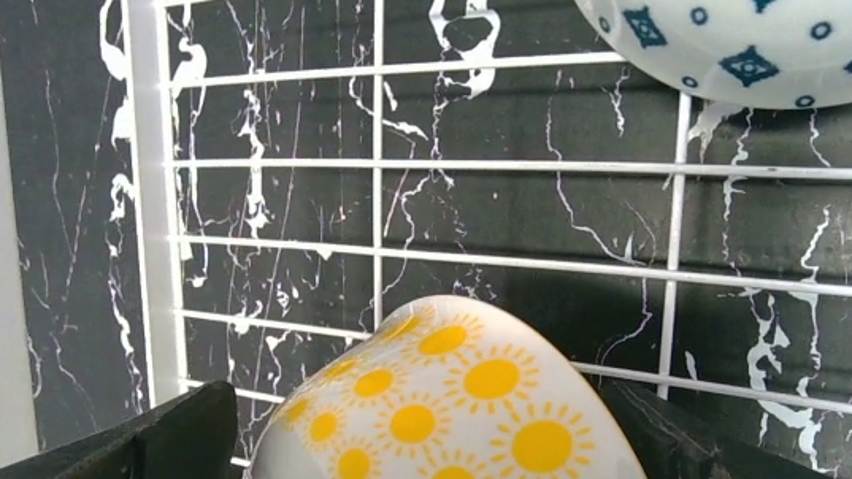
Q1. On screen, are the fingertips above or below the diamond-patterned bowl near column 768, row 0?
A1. below

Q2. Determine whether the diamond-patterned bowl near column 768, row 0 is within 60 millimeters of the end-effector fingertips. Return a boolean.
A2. false

